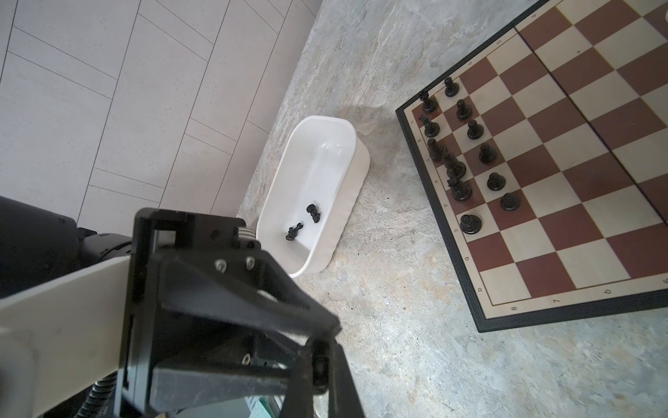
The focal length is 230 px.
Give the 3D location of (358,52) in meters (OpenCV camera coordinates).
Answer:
(0.072, -0.312, 0.451)

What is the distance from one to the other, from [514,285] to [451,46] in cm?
30.6

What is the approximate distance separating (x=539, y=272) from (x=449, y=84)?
218 millimetres

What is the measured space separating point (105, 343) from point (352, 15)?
2.010 ft

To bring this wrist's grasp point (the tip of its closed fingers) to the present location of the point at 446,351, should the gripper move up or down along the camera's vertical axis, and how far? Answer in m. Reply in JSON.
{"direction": "down", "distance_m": 0.084}

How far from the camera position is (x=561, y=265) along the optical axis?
206 mm

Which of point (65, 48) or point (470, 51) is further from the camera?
point (65, 48)

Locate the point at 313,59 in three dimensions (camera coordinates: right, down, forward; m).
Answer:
(-0.020, -0.362, 0.548)

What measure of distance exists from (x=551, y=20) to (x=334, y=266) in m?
0.373

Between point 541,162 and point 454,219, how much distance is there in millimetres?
90

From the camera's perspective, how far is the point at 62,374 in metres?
0.090

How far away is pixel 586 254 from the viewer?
19.8 cm

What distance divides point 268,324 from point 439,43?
423 mm

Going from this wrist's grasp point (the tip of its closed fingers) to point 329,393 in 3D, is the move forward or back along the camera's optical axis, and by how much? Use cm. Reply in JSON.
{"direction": "back", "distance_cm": 2.5}

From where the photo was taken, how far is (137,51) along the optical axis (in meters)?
0.466

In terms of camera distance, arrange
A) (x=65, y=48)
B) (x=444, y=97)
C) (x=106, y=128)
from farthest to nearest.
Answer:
(x=106, y=128) → (x=65, y=48) → (x=444, y=97)

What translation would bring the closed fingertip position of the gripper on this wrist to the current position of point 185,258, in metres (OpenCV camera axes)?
(-0.060, -0.037, 0.012)

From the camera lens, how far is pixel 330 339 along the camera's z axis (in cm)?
9.6

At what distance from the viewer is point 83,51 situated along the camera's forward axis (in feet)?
1.401

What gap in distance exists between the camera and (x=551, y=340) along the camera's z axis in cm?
21.3

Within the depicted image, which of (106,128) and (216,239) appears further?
(106,128)

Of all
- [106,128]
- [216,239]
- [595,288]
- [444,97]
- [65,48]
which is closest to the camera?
[216,239]

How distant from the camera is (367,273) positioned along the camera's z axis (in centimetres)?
35.0

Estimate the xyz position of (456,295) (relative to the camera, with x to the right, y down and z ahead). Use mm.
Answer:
(156, 76, 269)

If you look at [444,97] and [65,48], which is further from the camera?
[65,48]

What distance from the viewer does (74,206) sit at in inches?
19.73

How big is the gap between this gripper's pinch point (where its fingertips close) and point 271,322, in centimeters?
2.4
